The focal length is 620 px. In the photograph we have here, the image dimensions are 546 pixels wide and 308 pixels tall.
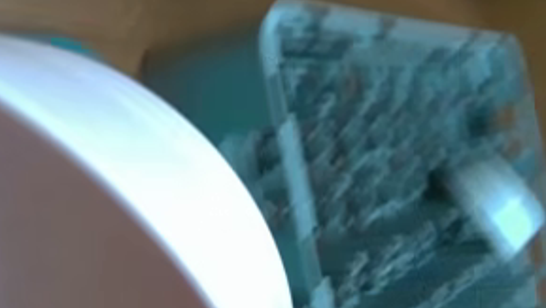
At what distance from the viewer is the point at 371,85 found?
571mm

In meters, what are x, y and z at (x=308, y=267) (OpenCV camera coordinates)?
(0.020, 0.063, 0.341)

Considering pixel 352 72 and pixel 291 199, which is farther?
pixel 352 72

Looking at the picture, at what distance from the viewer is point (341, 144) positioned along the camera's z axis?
0.524m

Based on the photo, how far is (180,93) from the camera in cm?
37.6

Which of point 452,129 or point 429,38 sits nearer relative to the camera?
point 429,38

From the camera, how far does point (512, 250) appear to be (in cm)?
60.3

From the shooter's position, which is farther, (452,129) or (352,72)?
(452,129)

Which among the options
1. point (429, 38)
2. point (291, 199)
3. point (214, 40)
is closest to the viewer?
point (291, 199)

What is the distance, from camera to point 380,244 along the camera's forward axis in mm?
549

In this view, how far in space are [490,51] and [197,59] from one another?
0.464 m

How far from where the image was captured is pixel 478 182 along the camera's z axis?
60.3cm

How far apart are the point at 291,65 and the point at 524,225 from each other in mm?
316

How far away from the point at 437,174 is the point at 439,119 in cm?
7.7

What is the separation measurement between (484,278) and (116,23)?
1.553 ft

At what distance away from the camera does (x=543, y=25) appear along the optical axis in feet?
2.934

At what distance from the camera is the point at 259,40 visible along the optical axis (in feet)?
1.128

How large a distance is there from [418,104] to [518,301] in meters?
0.264

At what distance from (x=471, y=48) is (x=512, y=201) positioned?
0.171 meters

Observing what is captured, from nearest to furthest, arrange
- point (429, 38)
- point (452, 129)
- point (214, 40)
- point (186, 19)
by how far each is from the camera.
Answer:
point (214, 40), point (186, 19), point (429, 38), point (452, 129)

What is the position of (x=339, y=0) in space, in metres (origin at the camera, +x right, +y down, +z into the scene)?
(0.067, -0.155, 0.617)

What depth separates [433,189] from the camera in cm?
63.6

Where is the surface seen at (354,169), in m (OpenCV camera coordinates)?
(0.072, 0.013, 0.538)
